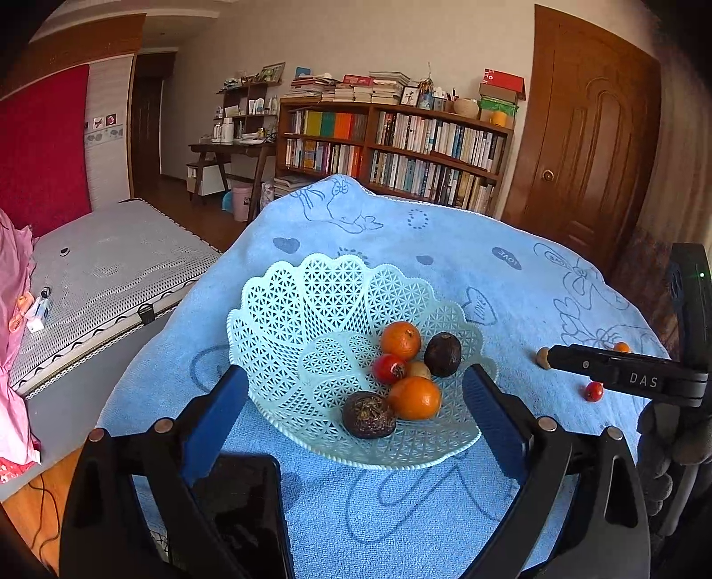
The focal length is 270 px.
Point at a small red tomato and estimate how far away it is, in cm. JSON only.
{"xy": [389, 369], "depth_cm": 21.4}
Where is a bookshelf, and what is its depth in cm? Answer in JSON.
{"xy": [463, 163], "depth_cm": 125.7}
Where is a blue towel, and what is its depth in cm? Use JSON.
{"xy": [530, 294], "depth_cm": 39.8}
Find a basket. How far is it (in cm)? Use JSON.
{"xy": [305, 332], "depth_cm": 25.3}
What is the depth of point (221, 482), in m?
0.126
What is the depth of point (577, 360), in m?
0.148
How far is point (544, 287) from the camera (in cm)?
42.9
